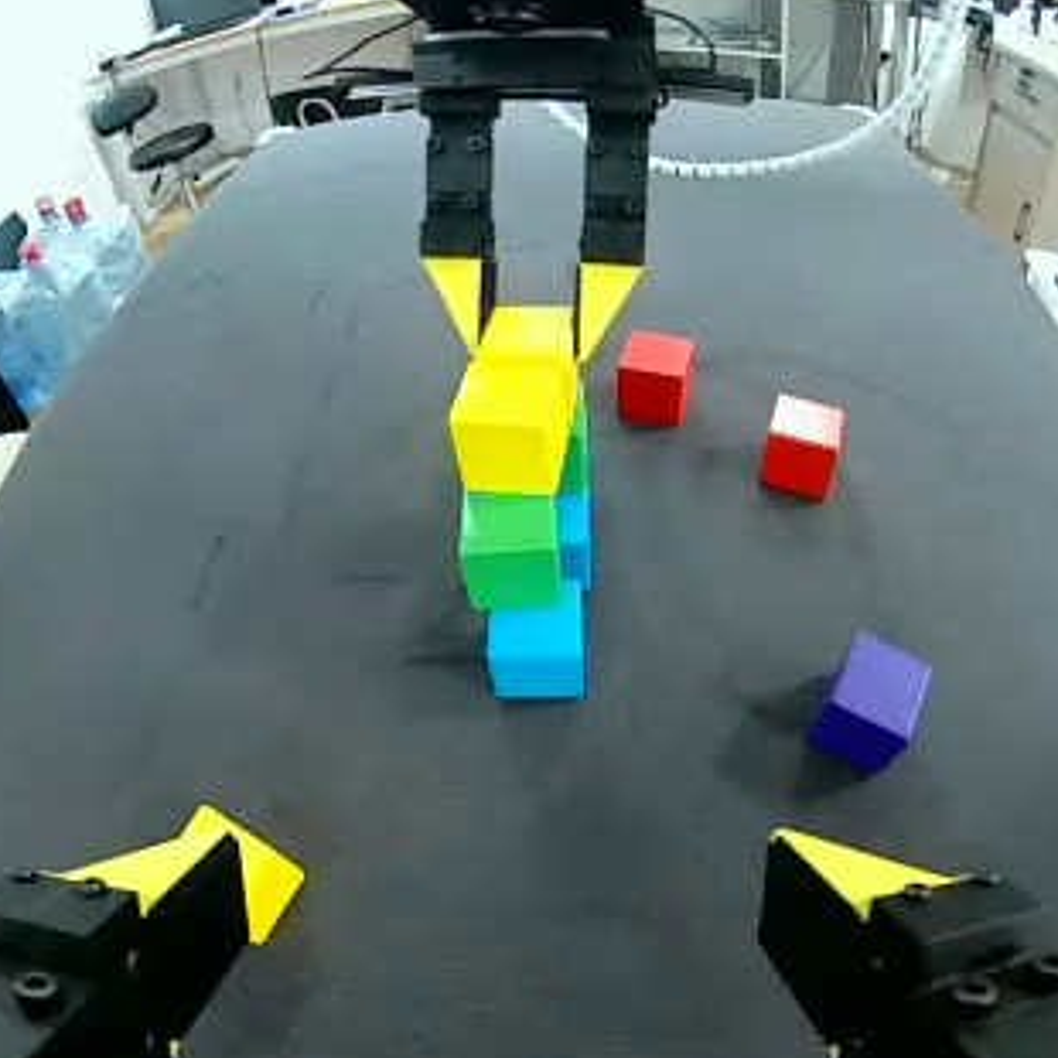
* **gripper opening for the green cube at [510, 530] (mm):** 30
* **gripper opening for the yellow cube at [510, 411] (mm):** 33
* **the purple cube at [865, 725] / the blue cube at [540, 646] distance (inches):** 4.2
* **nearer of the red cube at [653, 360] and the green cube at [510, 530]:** green cube
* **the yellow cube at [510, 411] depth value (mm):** 206
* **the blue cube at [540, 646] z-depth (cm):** 22.8
